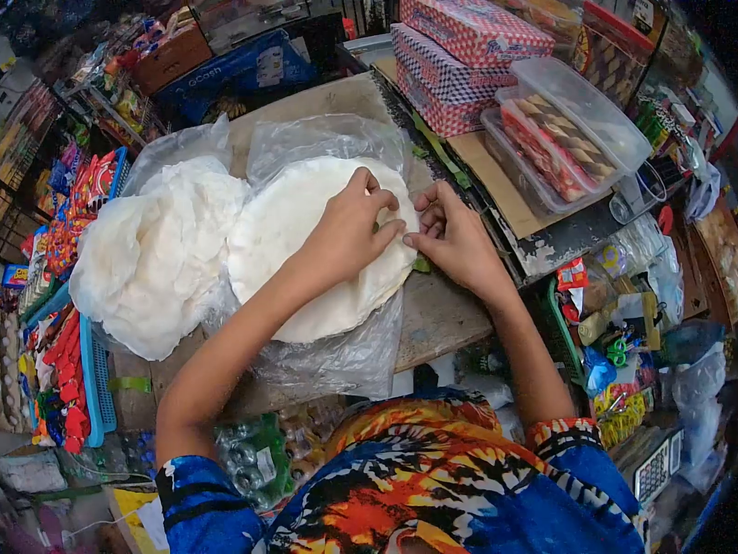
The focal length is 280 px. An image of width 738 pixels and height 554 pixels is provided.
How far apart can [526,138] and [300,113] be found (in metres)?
0.35

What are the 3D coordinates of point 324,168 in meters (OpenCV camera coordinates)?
(-0.058, -0.147, 0.361)

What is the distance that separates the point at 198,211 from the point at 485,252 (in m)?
0.36

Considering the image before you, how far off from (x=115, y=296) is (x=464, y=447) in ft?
1.51

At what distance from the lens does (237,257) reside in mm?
330

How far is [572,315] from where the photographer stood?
52.2cm

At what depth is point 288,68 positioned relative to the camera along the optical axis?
1.38m

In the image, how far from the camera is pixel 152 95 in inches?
39.58

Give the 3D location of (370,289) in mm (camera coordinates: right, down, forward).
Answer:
(1, 12, 293)

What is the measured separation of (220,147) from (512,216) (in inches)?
17.94

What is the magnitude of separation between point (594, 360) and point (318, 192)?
0.60m

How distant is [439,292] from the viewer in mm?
319

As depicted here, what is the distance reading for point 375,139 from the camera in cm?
35.6

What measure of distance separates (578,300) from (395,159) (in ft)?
1.70

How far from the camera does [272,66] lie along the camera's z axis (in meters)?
1.30

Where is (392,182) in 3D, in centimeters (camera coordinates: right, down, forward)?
(2.9, -11.3, 32.9)

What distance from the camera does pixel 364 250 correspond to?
260 millimetres

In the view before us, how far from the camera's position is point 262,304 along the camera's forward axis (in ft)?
0.79
